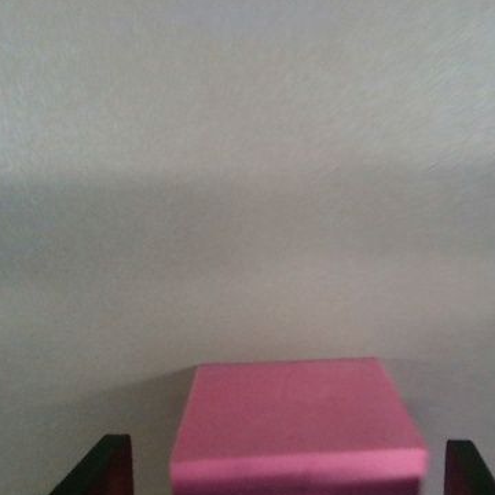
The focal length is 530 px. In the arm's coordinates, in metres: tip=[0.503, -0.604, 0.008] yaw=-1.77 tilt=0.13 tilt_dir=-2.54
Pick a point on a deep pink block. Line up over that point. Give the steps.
Deep pink block: at (299, 462)
Spot straight below the gripper: (289, 467)
Gap right in the image ~ 0.002 m
Gap up in the image ~ 0.027 m
Image right, in the arm's axes = (cos(yaw), sin(yaw)) = (cos(-1.77), sin(-1.77)) = (-0.198, -0.980)
Image up, in the arm's axes = (-sin(yaw), cos(yaw)) = (0.980, -0.198)
Move = gap right * image right + gap up * image up = 0.002 * (-0.198, -0.980) + 0.027 * (0.980, -0.198) = (0.026, -0.007) m
Goal = tip + move = (0.503, -0.604) + (0.026, -0.007) = (0.529, -0.611) m
Distance to move = sqrt(0.026**2 + (-0.007)**2) = 0.027 m
Lined up before the move (within 0.02 m)? 0.027 >= 0.02, so no
